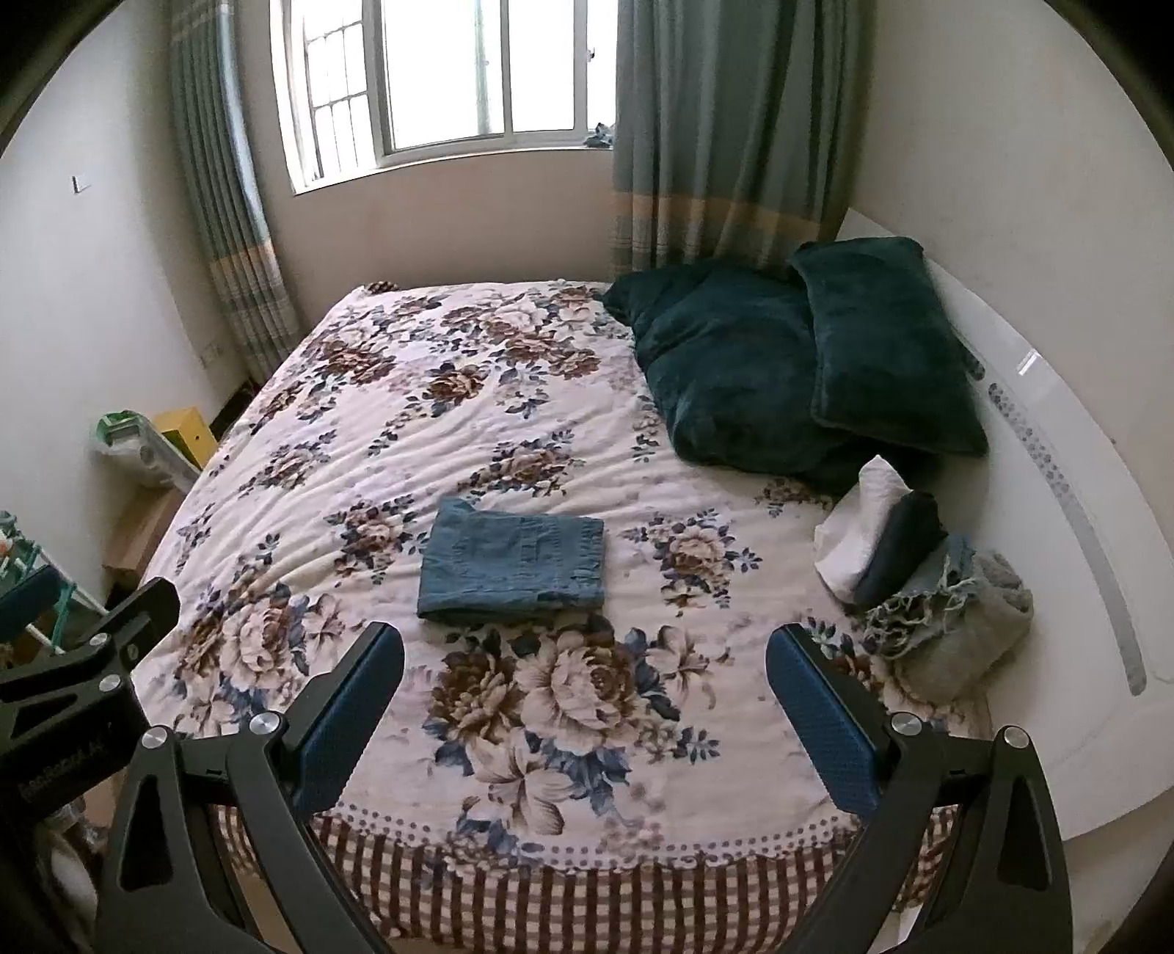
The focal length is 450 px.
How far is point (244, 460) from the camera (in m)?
0.940
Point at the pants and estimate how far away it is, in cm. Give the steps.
Pixel: (514, 562)
Opposite edges: (422, 556), (604, 576)
Size in pixels = √((604 - 422)² + (576 - 556)²) = 183 px
True size ≈ 30.7 cm
Depth = focal length × true size / size in pixels = 450 × 30.7 / 183 = 75.5 cm
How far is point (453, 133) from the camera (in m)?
1.348
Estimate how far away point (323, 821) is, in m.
0.445
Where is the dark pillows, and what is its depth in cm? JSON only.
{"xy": [793, 368], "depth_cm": 82.5}
